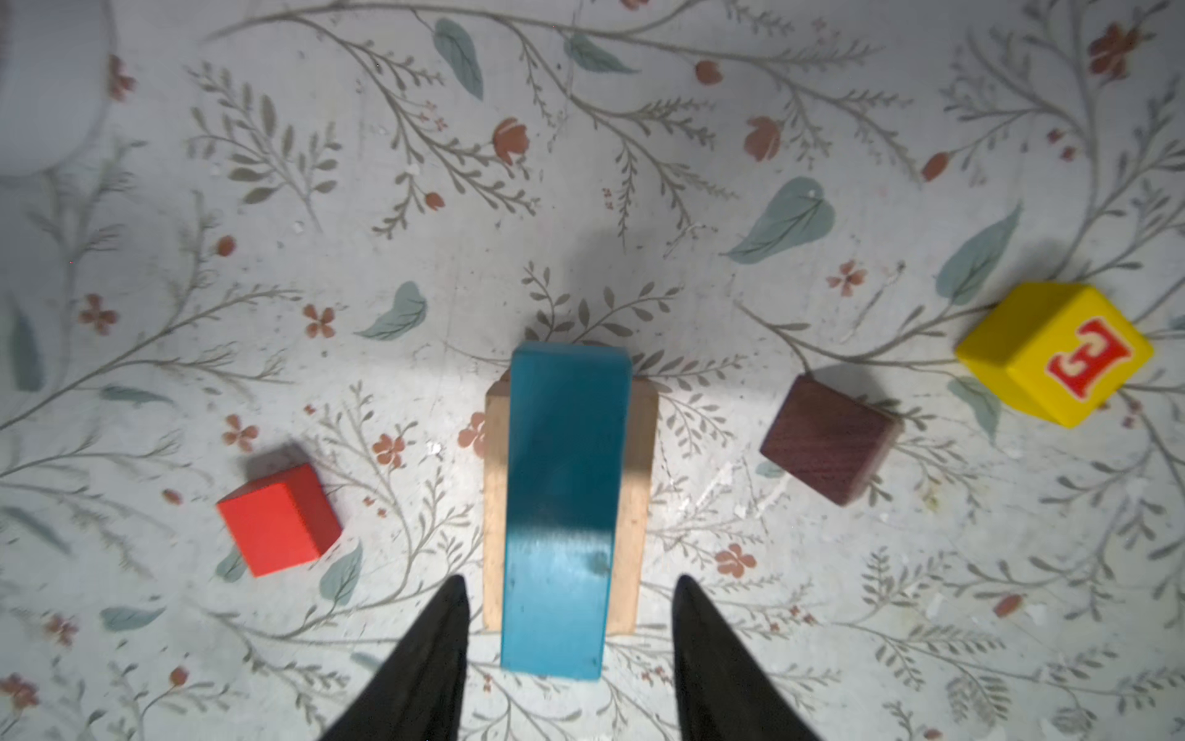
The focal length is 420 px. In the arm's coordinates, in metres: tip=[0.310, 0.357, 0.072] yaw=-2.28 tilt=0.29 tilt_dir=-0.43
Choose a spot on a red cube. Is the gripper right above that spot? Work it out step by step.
Red cube: at (279, 520)
Where the gripper would land: (571, 554)
Gap right in the picture ≈ -0.107 m
Gap up in the picture ≈ -0.011 m (measured parallel to the ground, though from here the point appears above the landing spot)
Picture right, in the arm's axes = (cos(yaw), sin(yaw)) = (cos(-2.28), sin(-2.28)) = (-0.651, -0.759)
Picture up, in the arm's axes = (-sin(yaw), cos(yaw)) = (0.759, -0.651)
Move = gap right * picture right + gap up * picture up = -0.107 * (-0.651, -0.759) + (-0.011) * (0.759, -0.651) = (0.061, 0.088) m
Goal = tip + move = (0.310, 0.357) + (0.061, 0.088) = (0.371, 0.445) m
Length of the move = sqrt(0.061^2 + 0.088^2) = 0.107 m
Lined up (within 0.02 m)? 0.107 >= 0.02, so no
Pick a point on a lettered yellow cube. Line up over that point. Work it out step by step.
Lettered yellow cube: at (1053, 353)
Where the gripper would land: (571, 554)
Gap right in the picture ≈ 0.134 m
Gap up in the picture ≈ 0.048 m
Picture right, in the arm's axes = (cos(yaw), sin(yaw)) = (cos(-2.28), sin(-2.28)) = (-0.651, -0.759)
Picture up, in the arm's axes = (-sin(yaw), cos(yaw)) = (0.759, -0.651)
Move = gap right * picture right + gap up * picture up = 0.134 * (-0.651, -0.759) + 0.048 * (0.759, -0.651) = (-0.051, -0.133) m
Goal = tip + move = (0.310, 0.357) + (-0.051, -0.133) = (0.259, 0.224) m
Length of the move = sqrt((-0.051)^2 + (-0.133)^2) = 0.142 m
Already lined up (within 0.02 m)? 0.142 >= 0.02, so no
